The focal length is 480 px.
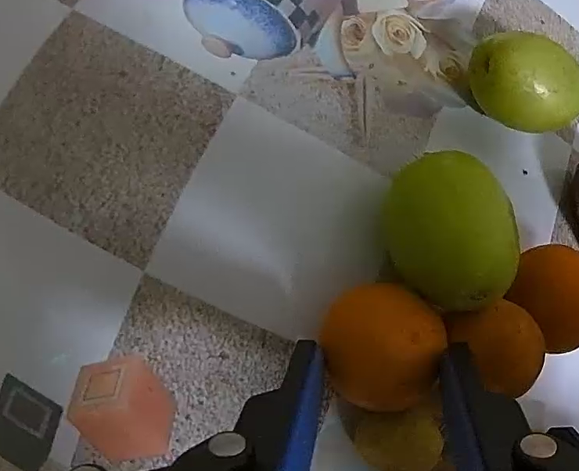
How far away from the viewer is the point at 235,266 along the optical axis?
13.9 cm

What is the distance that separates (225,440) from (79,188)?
0.085 m

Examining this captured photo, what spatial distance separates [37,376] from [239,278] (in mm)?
67

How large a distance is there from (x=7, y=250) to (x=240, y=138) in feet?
0.257

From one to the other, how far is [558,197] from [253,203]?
12.6 centimetres

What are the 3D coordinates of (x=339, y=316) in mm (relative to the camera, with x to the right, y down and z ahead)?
(13, 21, 123)

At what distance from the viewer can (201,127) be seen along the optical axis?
0.142 m

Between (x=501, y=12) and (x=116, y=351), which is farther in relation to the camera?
(x=501, y=12)

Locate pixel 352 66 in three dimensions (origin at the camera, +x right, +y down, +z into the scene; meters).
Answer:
(0.021, -0.059, 0.159)

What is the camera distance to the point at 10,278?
0.394 ft

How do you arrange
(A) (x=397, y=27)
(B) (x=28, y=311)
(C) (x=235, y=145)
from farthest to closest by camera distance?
(A) (x=397, y=27) → (C) (x=235, y=145) → (B) (x=28, y=311)

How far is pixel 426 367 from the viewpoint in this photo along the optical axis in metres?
0.118

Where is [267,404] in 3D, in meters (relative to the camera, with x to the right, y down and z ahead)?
(-0.005, 0.035, 0.095)

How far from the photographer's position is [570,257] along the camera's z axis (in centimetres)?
13.6

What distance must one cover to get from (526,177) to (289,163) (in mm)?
97

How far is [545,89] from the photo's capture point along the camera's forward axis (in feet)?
0.468

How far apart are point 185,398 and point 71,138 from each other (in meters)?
0.081

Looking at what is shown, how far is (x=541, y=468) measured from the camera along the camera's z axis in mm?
64

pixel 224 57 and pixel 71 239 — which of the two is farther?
pixel 224 57

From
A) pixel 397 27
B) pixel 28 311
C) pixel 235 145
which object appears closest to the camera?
pixel 28 311

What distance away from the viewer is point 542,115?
0.486 ft

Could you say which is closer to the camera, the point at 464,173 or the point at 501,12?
the point at 464,173

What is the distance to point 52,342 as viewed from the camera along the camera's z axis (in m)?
0.121
